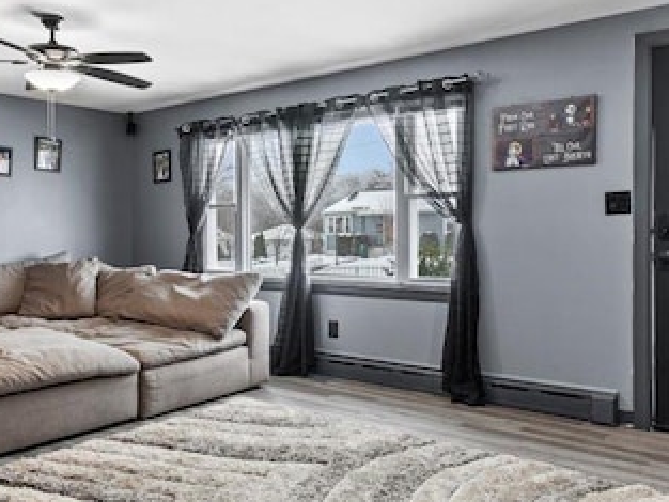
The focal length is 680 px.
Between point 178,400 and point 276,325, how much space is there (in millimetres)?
1500

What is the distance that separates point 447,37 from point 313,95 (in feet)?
4.17

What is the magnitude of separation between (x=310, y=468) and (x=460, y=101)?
263 cm

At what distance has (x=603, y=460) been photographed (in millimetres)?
3512

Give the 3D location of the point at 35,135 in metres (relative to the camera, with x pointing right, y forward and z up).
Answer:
(-2.67, 5.73, 1.03)

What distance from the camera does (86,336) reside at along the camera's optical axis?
4364mm

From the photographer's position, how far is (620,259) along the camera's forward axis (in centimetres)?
409

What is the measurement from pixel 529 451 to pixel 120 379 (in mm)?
2215

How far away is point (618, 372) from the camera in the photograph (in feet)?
13.5

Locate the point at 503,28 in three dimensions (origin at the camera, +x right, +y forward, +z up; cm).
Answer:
(101, 428, 136)

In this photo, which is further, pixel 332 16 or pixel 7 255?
pixel 7 255

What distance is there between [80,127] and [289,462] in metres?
4.24

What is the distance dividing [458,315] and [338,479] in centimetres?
181

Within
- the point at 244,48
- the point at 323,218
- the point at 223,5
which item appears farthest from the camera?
the point at 323,218

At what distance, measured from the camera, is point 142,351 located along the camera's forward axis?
400 centimetres

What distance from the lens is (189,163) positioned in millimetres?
6037

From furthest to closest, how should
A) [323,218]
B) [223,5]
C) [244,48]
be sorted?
[323,218]
[244,48]
[223,5]

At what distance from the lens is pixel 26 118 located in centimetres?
567

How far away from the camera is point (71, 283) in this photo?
519 centimetres

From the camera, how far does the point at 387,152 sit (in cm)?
504

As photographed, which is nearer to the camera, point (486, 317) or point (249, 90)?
point (486, 317)

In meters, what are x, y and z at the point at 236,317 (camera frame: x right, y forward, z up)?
(-0.69, 4.63, -0.46)
